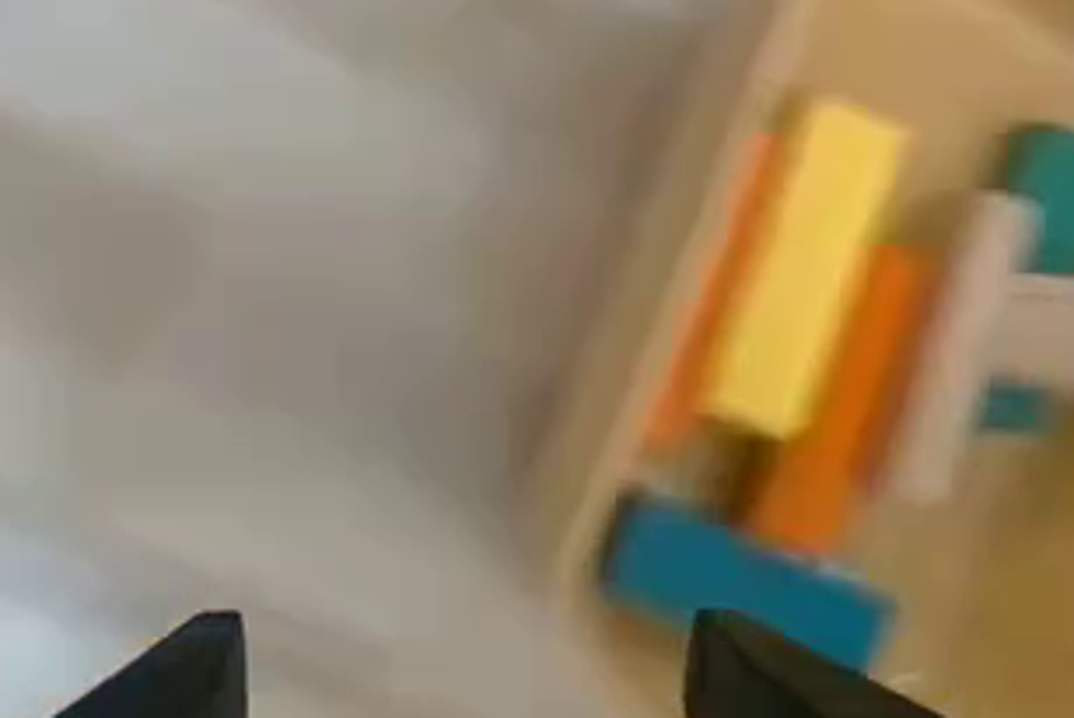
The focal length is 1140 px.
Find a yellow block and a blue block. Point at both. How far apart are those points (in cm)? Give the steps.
Yellow block: at (848, 145), depth: about 23.5 cm
Blue block: at (683, 569), depth: about 24.9 cm
Offset across the image: about 9.4 cm
Depth offset = 24.9 - 23.5 = 1.4 cm
Total distance = sqrt(offset across the image^2 + depth offset^2) = sqrt(9.4^2 + 1.4^2) = 9.5 cm
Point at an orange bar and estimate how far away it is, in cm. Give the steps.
Pixel: (806, 499)
Edges: (784, 552), (912, 252)
Apparent size = sqrt((912 - 784)^2 + (552 - 252)^2) = 326 px
True size: about 7.3 cm
Distance = focal length * true size / apparent size = 1140 * 7.3 / 326 = 25.5 cm
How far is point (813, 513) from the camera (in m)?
0.256
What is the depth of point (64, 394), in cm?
24.2
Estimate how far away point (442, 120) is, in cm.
25.0
